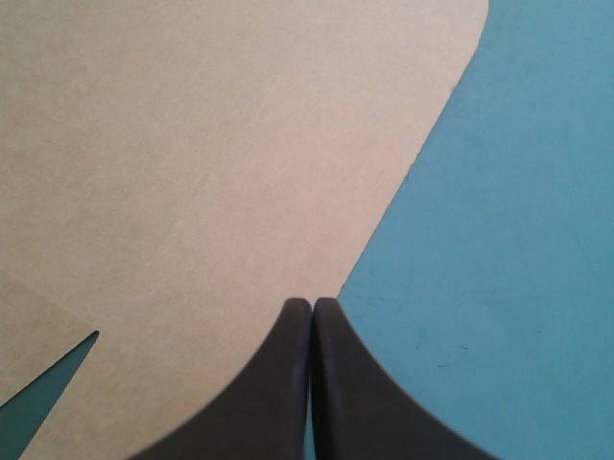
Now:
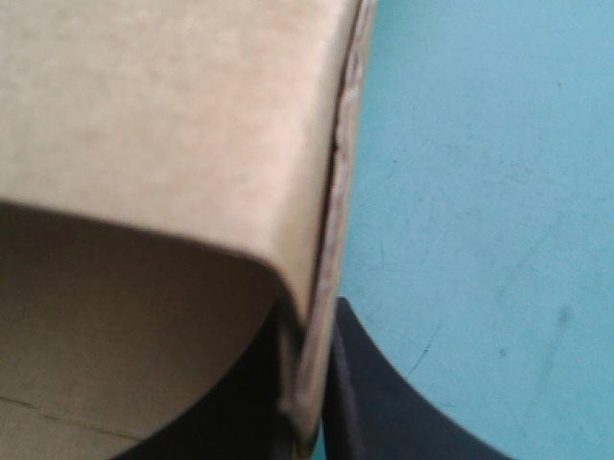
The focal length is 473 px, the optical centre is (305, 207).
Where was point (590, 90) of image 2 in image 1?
out of view
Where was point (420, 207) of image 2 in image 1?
out of view
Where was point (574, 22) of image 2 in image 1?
out of view
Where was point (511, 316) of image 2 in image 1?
[362, 19]
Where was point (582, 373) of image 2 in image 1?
[409, 48]
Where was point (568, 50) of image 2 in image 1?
out of view
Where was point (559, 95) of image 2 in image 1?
out of view
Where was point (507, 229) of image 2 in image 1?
out of view
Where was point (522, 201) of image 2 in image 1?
out of view
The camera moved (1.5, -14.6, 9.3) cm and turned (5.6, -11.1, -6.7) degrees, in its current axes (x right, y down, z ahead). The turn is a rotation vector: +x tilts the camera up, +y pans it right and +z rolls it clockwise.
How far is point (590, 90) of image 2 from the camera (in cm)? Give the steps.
In image 1: out of view, so can't triangulate
Estimated depth ≈ 29.1 cm
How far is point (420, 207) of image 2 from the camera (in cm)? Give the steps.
In image 1: out of view, so can't triangulate
Estimated depth ≈ 26.2 cm
